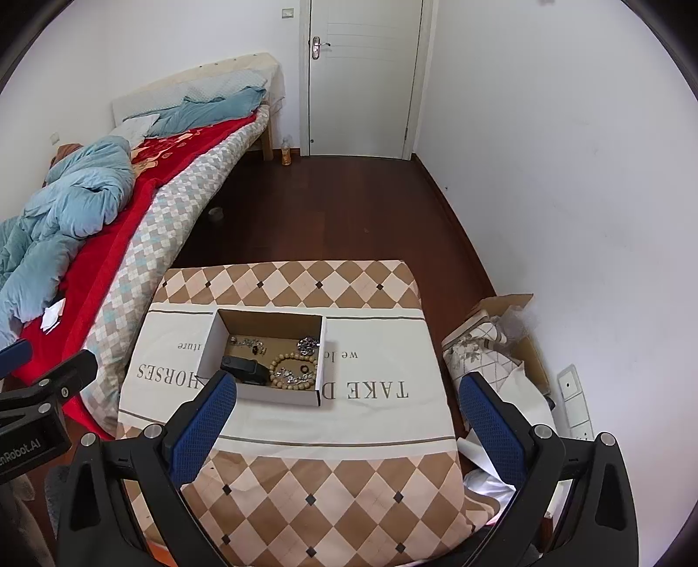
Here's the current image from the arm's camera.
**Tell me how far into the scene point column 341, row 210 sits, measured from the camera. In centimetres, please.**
The camera is 149.9 cm from point column 341, row 210.

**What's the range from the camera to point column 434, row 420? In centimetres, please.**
Close to 37.0 cm.

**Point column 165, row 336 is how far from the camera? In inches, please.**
About 16.9 in.

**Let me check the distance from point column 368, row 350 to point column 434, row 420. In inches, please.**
It's about 6.4 in.

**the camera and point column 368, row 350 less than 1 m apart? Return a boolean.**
true

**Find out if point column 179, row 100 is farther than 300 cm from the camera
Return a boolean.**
false

